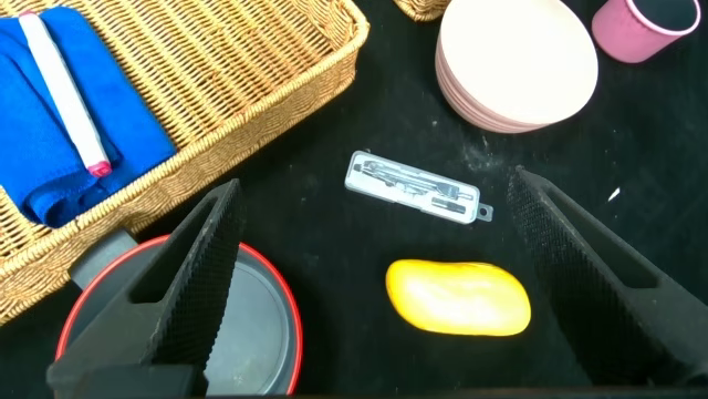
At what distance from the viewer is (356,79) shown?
1.202 ft

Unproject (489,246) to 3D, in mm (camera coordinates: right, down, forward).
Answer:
(134, 45, 335)

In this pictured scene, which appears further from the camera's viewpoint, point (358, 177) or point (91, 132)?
point (358, 177)

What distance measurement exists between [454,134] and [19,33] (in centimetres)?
38.4

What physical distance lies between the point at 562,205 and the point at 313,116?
0.278 metres

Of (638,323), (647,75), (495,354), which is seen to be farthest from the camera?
(647,75)

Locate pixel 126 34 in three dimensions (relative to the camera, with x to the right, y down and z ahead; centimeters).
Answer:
(-20.7, -15.3, 33.3)

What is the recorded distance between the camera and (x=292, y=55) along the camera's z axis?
354 mm

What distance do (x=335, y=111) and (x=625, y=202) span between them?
31.6 centimetres

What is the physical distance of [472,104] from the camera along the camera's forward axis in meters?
0.312

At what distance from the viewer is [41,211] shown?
9.83 inches

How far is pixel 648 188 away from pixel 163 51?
0.515m

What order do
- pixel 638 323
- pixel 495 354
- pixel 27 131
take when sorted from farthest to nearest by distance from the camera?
pixel 495 354, pixel 27 131, pixel 638 323

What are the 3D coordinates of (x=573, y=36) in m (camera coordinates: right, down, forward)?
(0.212, -0.151, 0.330)

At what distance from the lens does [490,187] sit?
0.353 meters

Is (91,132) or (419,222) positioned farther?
(419,222)

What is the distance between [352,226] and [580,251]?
9.57 inches

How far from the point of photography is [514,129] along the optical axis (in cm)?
32.4

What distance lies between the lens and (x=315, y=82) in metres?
0.297

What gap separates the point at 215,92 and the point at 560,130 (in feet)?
1.175

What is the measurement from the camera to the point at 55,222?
260mm

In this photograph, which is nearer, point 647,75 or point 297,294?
point 297,294

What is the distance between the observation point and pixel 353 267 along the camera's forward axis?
313 millimetres
